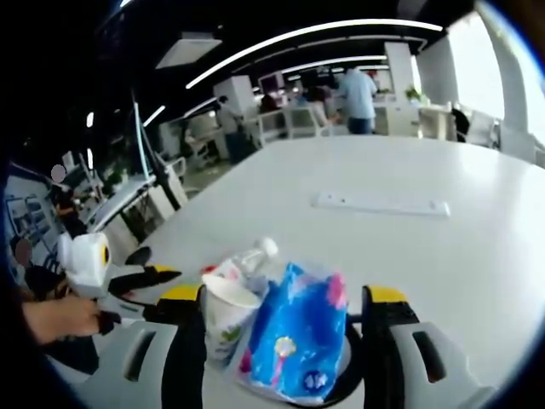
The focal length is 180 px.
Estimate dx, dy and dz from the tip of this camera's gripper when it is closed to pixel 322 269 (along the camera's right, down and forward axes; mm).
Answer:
(48, 33, 115)

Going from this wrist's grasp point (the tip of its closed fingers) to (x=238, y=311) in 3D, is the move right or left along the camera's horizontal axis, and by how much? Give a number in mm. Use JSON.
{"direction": "left", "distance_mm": 50}

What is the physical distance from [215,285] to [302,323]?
3.56 inches

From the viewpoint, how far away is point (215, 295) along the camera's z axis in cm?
13.7

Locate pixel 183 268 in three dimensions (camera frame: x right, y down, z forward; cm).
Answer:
(-19.4, 12.1, 30.4)

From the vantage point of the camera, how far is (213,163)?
13.270 feet

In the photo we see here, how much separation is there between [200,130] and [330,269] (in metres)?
5.131

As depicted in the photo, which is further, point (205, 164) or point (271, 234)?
point (205, 164)

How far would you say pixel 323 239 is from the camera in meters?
0.290

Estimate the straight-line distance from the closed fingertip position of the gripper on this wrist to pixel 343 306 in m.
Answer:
0.063

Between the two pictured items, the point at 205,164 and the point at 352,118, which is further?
the point at 205,164

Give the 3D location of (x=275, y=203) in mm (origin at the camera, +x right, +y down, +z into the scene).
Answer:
(-14, -11, 423)

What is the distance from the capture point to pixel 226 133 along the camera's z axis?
3296mm

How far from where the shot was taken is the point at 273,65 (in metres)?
4.146

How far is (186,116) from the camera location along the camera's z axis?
4.356 metres

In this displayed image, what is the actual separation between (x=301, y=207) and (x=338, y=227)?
0.347ft

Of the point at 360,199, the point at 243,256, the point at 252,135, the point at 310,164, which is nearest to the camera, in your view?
the point at 243,256

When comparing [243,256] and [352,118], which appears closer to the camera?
[243,256]

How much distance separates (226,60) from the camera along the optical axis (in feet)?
10.553

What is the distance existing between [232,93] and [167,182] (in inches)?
198.12

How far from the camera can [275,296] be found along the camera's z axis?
0.162m

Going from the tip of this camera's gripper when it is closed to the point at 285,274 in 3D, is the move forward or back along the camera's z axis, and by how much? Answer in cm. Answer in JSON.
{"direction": "forward", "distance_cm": 4.9}

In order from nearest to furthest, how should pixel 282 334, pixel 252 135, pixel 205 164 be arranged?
pixel 282 334, pixel 252 135, pixel 205 164

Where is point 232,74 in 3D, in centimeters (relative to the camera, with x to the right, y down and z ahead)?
(-143.8, -396.2, 412.5)

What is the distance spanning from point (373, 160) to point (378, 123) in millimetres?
2566

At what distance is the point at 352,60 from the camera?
11.531 feet

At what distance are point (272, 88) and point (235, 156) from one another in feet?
5.113
